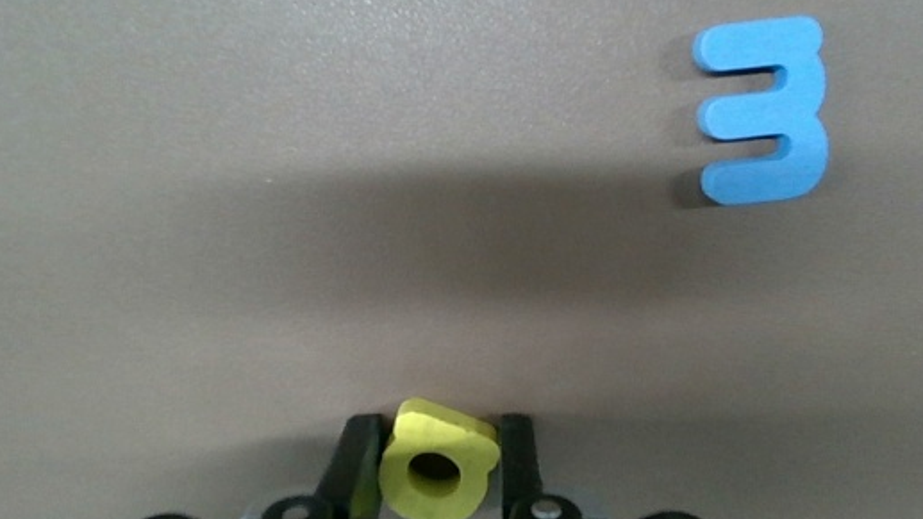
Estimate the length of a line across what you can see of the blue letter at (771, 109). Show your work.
True size: about 2.3 cm
Edge pixels: (698, 114), (818, 107)
Size in pixels = sqrt((818 - 698)^2 + (114 - 107)^2) = 120 px
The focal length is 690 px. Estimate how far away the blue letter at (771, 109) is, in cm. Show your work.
Depth = focal length * true size / size in pixels = 690 * 2.3 / 120 = 13.2 cm
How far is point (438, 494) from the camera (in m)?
0.15
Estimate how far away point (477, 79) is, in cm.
14.4
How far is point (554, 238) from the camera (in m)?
0.15
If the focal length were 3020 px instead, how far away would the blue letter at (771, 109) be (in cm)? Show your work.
Depth = focal length * true size / size in pixels = 3020 * 2.3 / 120 = 57.9 cm
